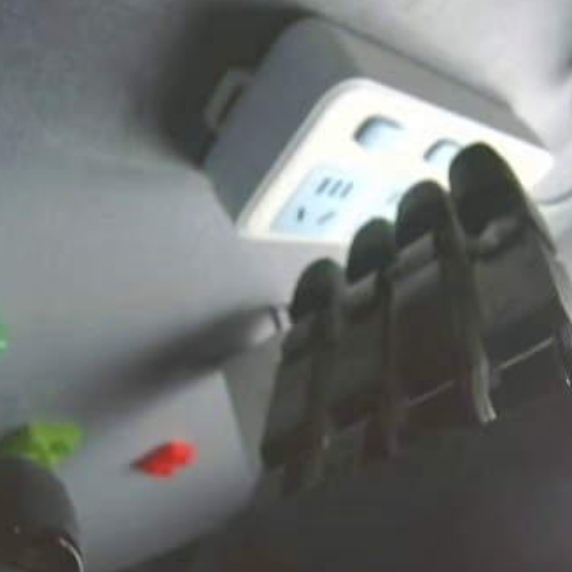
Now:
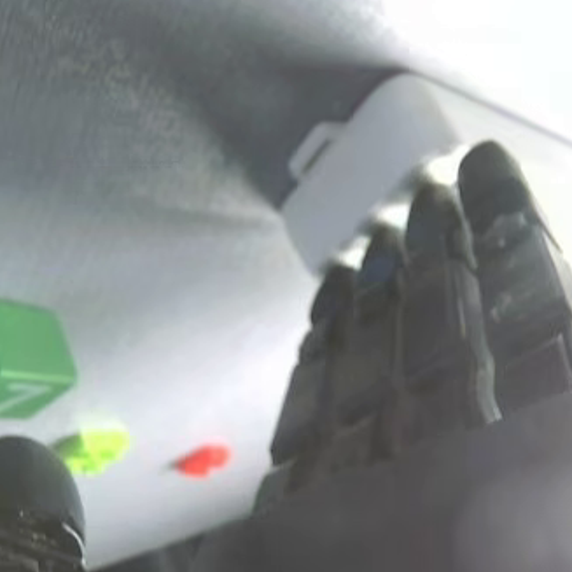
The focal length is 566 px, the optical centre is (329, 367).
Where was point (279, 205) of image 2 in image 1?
[201, 161]
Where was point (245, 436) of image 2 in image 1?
[207, 433]
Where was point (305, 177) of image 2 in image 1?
[222, 128]
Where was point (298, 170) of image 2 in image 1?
[213, 120]
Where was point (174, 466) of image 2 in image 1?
[135, 465]
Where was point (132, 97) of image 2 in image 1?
[30, 34]
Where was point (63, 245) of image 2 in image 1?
out of view
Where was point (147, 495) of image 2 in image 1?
[112, 500]
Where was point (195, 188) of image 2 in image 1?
[110, 139]
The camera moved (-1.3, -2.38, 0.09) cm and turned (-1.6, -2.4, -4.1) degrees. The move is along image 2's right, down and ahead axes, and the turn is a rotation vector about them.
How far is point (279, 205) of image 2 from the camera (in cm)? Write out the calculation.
Same point in image 1: (201, 161)
Lens distortion: small
With the camera's turn undone = (201, 161) rotated by (1.6, 2.4, 4.1) degrees = (240, 137)
Disparity in y = 137 - 205 = -68 px
Pixels from centre = 137 - 367 = -230 px
Depth = (focal length * move down - pixels from centre * move ahead) / disparity = (566 * (-2.38) - (-230) * 0.09) / (-68) = (-1347.08 - (-20.7)) / (-68) = -1326.38 / (-68) = 19.5 cm
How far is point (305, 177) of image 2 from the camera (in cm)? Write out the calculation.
Same point in image 1: (222, 128)
Lens distortion: small
With the camera's turn undone = (222, 128) rotated by (1.6, 2.4, 4.1) degrees = (263, 104)
Disparity in y = 104 - 177 = -73 px
Pixels from centre = 104 - 367 = -263 px
Depth = (focal length * move down - pixels from centre * move ahead) / disparity = (566 * (-2.38) - (-263) * 0.09) / (-73) = (-1347.08 - (-23.67)) / (-73) = -1323.41 / (-73) = 18.1 cm
